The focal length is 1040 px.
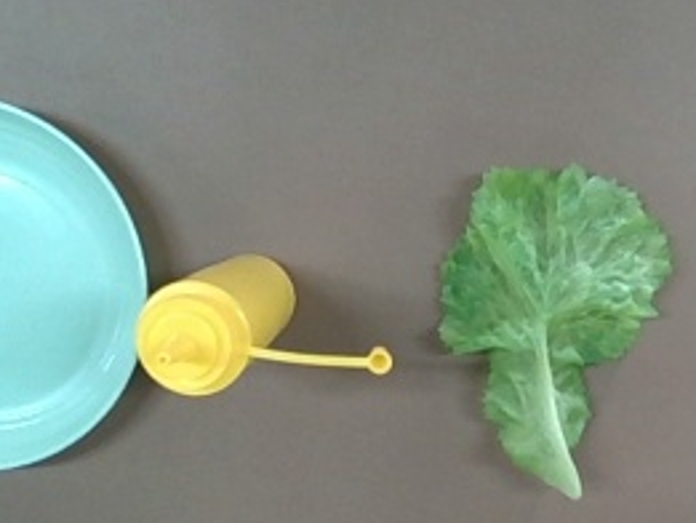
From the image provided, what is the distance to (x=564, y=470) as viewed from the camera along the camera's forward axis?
1.716ft

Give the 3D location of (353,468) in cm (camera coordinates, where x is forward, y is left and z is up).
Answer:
(57.2, -0.4, -11.6)

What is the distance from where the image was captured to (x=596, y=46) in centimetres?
53.4

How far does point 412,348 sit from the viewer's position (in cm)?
56.2

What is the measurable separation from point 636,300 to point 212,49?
258mm

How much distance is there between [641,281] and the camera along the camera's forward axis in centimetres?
53.2

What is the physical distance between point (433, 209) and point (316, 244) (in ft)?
0.216

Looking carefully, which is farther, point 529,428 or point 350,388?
point 350,388

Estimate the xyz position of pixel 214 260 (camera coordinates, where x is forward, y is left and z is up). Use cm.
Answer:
(56.9, 7.0, 0.0)

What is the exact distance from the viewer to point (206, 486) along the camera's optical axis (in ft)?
1.912

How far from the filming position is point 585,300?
1.739 feet

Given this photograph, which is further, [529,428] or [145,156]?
[145,156]

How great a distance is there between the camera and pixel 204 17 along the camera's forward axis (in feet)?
1.825

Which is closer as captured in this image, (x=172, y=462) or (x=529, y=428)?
(x=529, y=428)

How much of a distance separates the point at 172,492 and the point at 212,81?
0.227 m

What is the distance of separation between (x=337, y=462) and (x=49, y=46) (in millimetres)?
270

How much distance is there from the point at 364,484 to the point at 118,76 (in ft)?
0.840

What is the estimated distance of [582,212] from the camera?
53.4cm

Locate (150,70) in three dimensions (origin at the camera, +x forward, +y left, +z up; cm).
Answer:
(56.3, 10.2, 9.9)

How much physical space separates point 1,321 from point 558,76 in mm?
328

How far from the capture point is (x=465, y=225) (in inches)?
21.74
